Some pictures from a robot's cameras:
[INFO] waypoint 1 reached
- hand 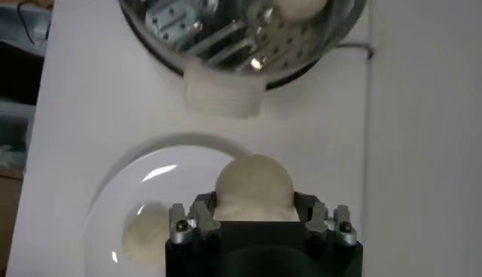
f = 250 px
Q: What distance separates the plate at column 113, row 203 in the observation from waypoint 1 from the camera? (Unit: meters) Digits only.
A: 0.421
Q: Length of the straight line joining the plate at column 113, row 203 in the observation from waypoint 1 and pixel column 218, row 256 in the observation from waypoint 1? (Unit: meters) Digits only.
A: 0.359
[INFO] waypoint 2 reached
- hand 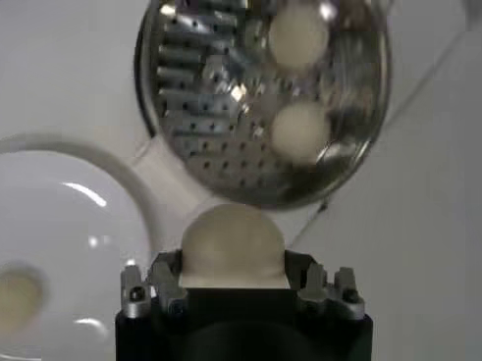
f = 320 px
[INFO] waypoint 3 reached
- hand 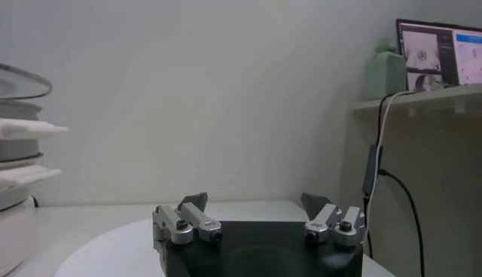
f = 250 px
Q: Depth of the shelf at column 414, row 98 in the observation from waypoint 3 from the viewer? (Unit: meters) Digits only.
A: 0.571
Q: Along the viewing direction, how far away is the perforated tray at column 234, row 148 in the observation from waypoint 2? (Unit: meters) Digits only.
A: 0.414
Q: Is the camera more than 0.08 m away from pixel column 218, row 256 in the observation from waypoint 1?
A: Yep
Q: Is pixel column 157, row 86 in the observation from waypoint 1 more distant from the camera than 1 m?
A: Nope
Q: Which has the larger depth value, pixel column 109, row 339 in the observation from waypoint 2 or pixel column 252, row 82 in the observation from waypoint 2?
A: pixel column 109, row 339 in the observation from waypoint 2
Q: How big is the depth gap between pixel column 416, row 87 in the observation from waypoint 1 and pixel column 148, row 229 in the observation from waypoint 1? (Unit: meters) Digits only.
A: 0.138
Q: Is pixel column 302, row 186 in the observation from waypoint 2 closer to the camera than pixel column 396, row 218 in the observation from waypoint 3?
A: Yep
